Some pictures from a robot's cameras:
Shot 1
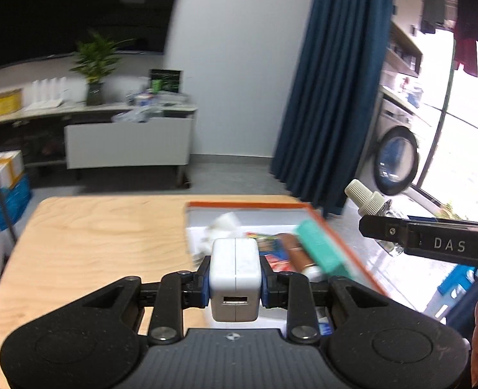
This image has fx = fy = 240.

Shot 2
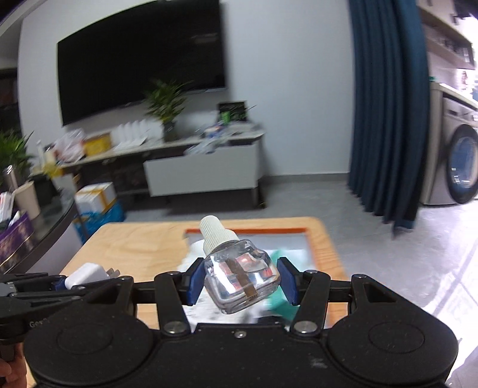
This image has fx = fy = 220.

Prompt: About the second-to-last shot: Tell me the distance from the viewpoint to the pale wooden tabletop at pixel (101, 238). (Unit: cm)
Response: 32.4cm

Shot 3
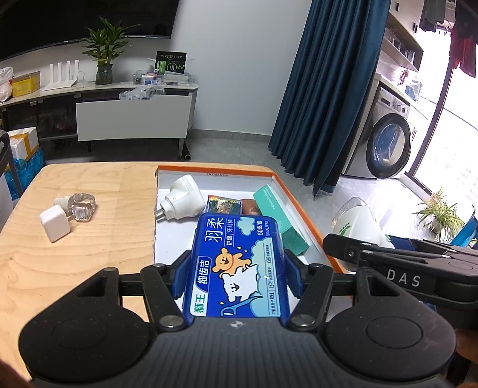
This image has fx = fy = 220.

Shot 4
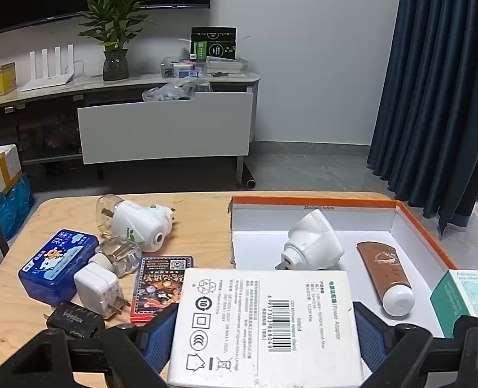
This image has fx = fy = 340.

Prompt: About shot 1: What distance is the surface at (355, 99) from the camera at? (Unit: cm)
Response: 109.3cm

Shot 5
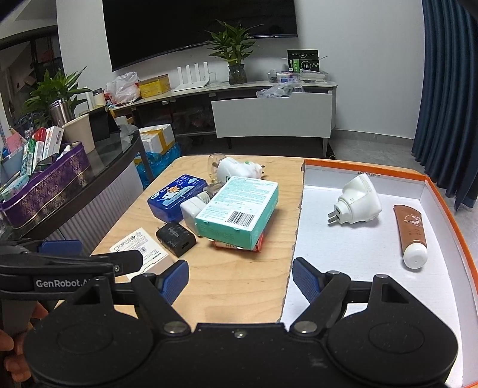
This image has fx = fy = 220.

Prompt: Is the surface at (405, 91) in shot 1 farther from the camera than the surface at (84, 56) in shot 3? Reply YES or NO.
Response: YES

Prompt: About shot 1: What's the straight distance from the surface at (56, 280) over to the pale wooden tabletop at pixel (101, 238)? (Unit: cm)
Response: 10.6cm

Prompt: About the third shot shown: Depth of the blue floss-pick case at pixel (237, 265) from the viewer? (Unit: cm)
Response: 12.7cm

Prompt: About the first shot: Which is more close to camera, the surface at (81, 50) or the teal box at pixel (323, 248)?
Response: The teal box at pixel (323, 248)

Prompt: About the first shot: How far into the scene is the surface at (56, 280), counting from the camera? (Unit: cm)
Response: 23.0cm

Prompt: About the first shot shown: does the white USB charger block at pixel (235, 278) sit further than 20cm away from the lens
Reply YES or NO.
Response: NO

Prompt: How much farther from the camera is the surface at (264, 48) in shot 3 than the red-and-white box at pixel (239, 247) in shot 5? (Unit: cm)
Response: 104.3cm

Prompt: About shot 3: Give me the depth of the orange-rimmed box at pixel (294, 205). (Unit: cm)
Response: 37.5cm

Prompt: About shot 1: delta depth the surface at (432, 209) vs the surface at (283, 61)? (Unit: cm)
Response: 49.8cm

